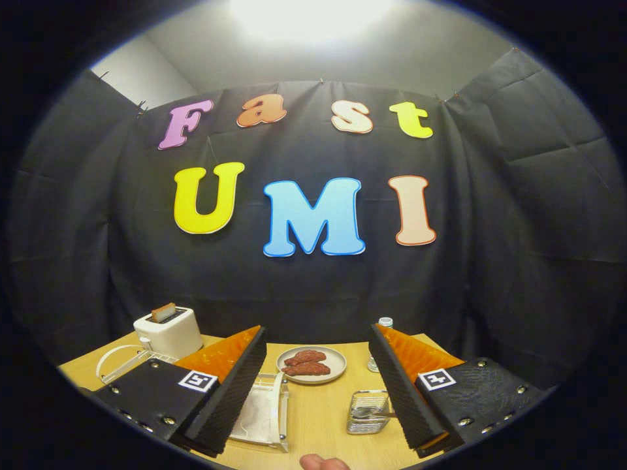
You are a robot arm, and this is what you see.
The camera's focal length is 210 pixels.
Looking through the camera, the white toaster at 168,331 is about 412 mm away.
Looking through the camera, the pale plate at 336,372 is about 460 mm away.
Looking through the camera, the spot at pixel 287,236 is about 714 mm away.
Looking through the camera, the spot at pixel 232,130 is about 762 mm away.
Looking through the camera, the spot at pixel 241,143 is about 755 mm away.
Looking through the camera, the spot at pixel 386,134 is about 759 mm away.
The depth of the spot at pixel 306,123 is 764 mm.
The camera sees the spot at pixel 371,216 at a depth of 717 mm.
